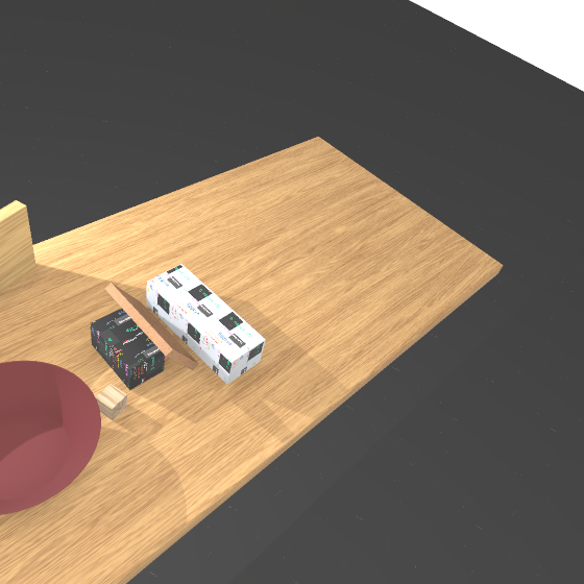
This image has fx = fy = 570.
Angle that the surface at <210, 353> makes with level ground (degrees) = 90
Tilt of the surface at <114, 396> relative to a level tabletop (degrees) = 1
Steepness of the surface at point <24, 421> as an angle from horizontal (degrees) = 0
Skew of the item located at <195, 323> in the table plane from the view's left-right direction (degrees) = 44
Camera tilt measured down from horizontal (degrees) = 45
